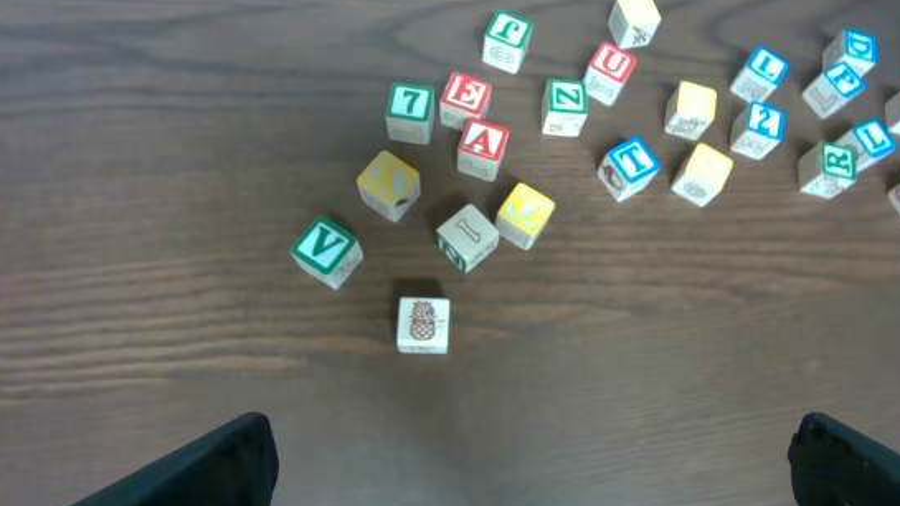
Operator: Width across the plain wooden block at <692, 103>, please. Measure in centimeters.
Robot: My estimate is 3.7 cm.
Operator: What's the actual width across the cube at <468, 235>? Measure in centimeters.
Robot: Something like 3.3 cm.
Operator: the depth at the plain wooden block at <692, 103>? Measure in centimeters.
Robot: Approximately 41.4 cm.
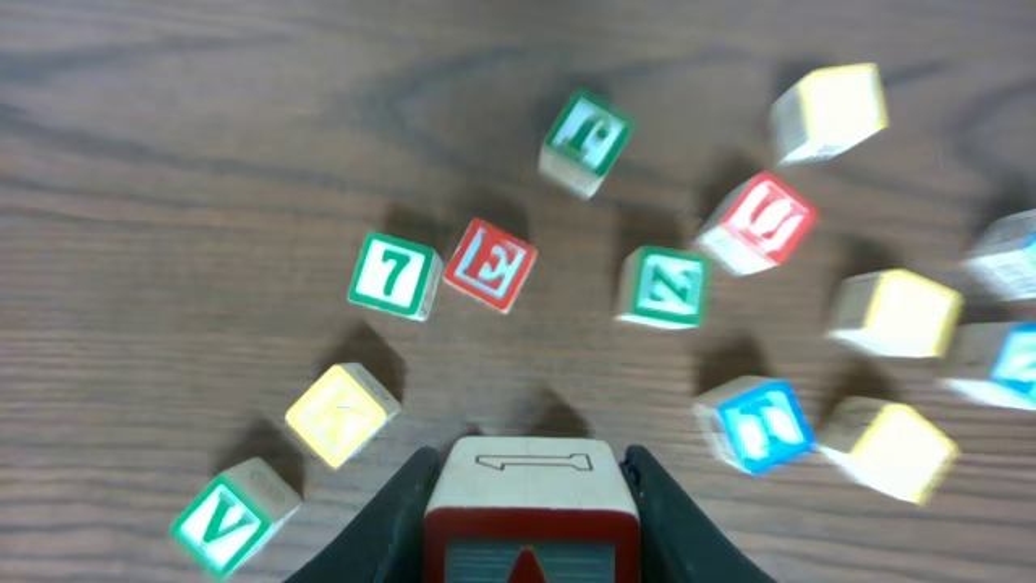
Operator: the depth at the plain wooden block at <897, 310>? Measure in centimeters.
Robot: Approximately 22.0 cm.
